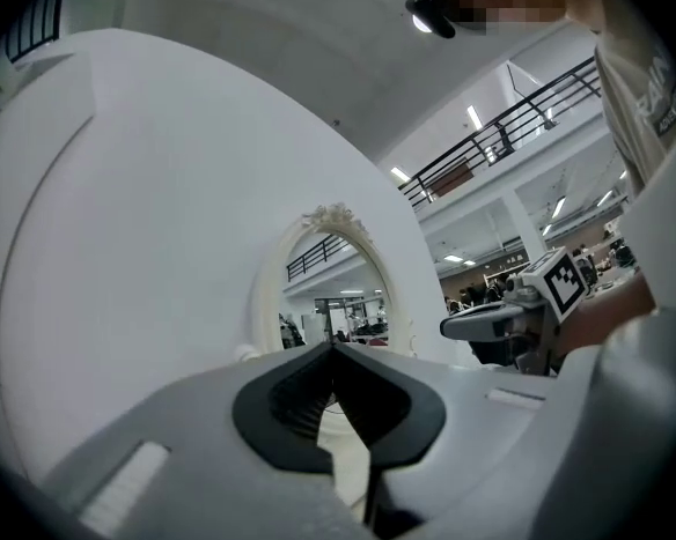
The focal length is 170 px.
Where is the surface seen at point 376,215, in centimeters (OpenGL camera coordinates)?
(23.3, 32.5, -100.1)

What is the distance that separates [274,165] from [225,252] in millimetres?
447

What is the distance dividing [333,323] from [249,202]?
50.4 centimetres

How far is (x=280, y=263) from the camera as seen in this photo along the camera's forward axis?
481 mm

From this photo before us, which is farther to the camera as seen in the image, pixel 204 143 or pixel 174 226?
pixel 204 143

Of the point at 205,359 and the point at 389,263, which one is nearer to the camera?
the point at 205,359

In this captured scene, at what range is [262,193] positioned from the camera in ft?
1.81

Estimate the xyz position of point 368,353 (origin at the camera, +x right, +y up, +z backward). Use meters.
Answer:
(0.017, -0.047, -0.093)

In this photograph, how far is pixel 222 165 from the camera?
48.7cm

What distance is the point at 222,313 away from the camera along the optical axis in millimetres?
376

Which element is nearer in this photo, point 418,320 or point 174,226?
point 174,226

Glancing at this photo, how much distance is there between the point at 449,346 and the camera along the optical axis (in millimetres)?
1013

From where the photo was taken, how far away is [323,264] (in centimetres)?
66.0

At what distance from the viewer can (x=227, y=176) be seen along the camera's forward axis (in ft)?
1.60

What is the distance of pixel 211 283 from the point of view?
14.99 inches

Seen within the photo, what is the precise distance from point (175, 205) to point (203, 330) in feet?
1.18

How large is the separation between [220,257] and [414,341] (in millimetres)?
852
